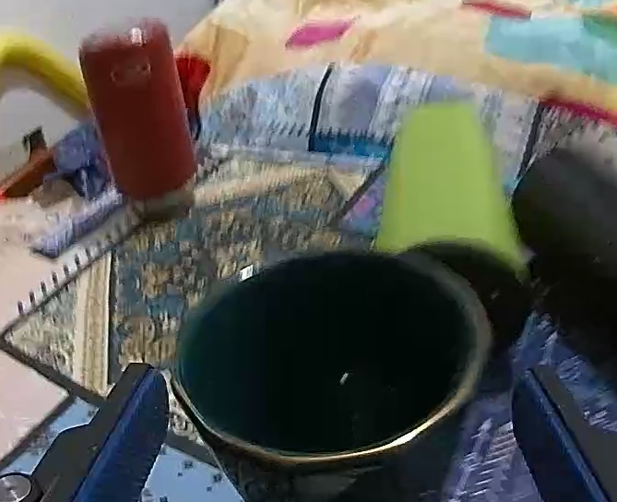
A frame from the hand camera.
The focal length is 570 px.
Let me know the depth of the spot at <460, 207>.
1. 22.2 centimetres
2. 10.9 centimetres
1. 22.2 centimetres
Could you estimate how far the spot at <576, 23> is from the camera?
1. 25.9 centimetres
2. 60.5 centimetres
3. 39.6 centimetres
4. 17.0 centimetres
2. 60.5 centimetres
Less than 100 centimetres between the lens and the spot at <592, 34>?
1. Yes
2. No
1. Yes
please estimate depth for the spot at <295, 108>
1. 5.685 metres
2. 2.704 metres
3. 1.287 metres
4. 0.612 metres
4. 0.612 metres
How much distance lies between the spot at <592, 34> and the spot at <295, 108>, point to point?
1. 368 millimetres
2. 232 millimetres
1. 368 millimetres
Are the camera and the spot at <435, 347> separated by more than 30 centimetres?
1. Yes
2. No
2. No
